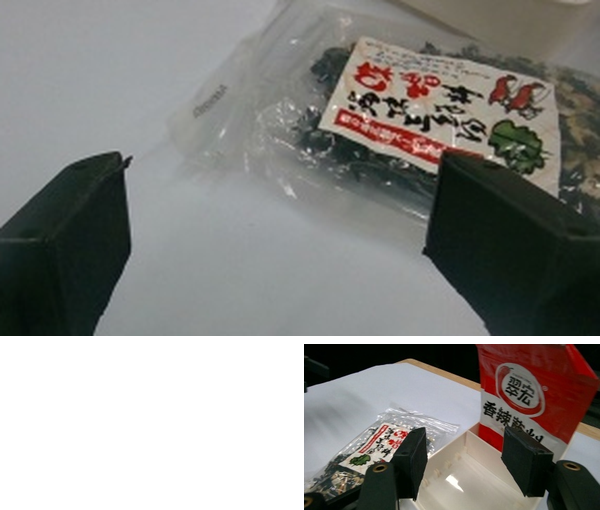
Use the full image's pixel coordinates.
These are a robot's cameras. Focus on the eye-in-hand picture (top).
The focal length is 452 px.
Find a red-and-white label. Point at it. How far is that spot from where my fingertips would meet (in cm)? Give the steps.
Where the fingertips would meet: pixel (271, 182), depth ≈ 10.8 cm
Red-and-white label: pixel (437, 108), depth ≈ 25.0 cm
Ahead = object depth - fingertip depth = 25.0 - 10.8 = 14.2 cm
Right of the fingertips ≈ 9.9 cm
Down from the fingertips ≈ -4.7 cm
Straight-line distance = √(ahead² + right² + down²) = √(14.2² + 9.9² + (-4.7)²) = 17.9 cm
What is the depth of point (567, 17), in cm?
27.8
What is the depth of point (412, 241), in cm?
22.5
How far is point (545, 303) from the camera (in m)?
0.076
